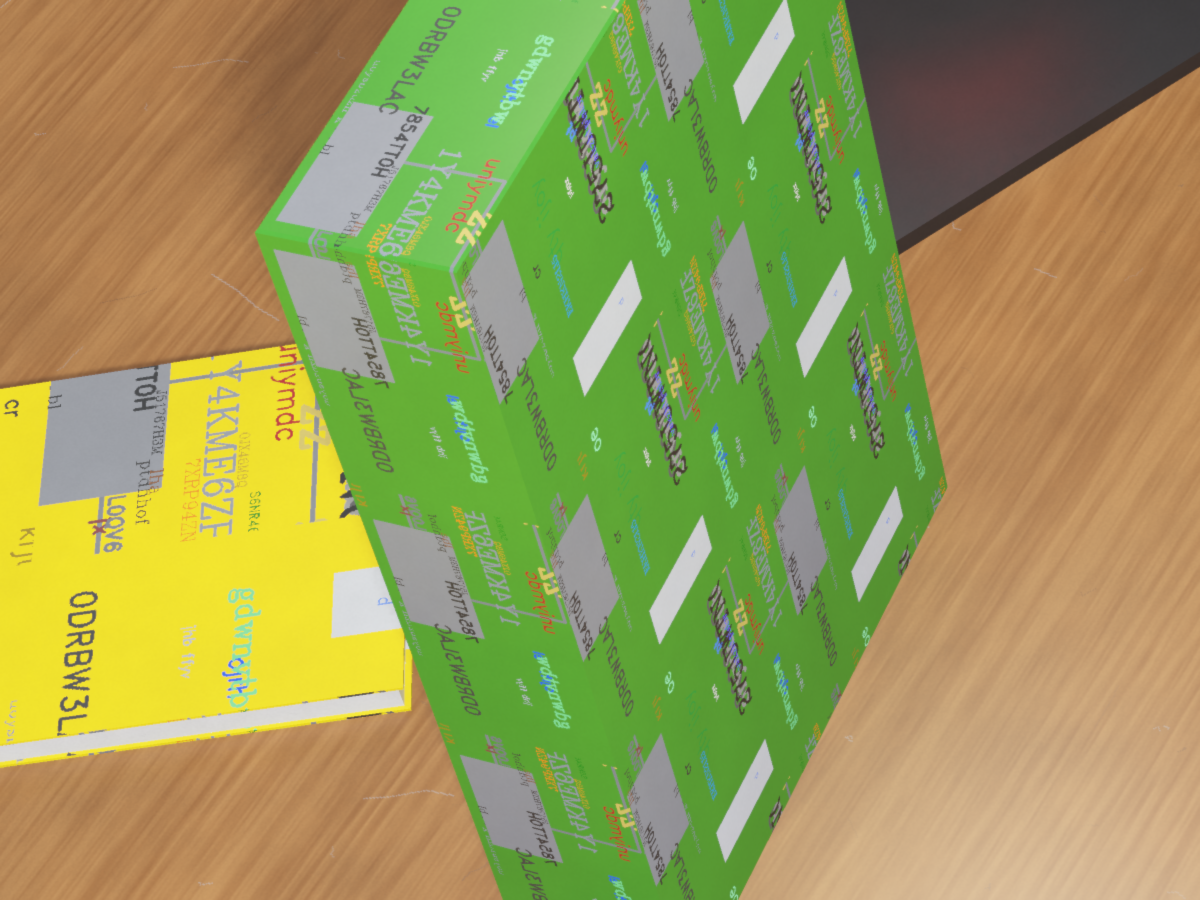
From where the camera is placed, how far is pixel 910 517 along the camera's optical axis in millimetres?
1238

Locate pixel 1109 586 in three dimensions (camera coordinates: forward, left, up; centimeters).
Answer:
(122.5, -15.0, -4.0)

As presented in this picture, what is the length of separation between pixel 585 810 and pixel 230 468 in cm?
25.4

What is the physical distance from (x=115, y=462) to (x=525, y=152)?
391 mm

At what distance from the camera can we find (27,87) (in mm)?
1475

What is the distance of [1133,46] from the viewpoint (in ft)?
4.481

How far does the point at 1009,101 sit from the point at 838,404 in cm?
22.6

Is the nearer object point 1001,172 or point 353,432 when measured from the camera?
point 353,432

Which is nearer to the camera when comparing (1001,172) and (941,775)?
(941,775)

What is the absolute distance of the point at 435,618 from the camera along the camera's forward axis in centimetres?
106.4

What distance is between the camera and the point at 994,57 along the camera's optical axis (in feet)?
4.513

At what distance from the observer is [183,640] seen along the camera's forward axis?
126.9 cm

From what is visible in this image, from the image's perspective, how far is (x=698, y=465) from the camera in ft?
3.576

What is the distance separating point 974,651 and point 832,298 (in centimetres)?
13.0

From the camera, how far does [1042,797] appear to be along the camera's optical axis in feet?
3.866

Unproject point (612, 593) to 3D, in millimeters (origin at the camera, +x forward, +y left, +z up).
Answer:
(1057, -3, -36)

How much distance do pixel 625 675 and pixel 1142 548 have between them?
222 mm

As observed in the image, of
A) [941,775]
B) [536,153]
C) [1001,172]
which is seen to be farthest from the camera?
[1001,172]

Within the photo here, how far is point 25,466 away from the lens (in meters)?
1.332

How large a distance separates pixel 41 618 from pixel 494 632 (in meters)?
0.273

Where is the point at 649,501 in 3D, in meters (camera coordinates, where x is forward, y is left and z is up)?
(1.066, -0.013, -0.013)

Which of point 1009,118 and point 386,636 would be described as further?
point 1009,118

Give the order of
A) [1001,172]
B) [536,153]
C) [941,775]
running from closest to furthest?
1. [536,153]
2. [941,775]
3. [1001,172]
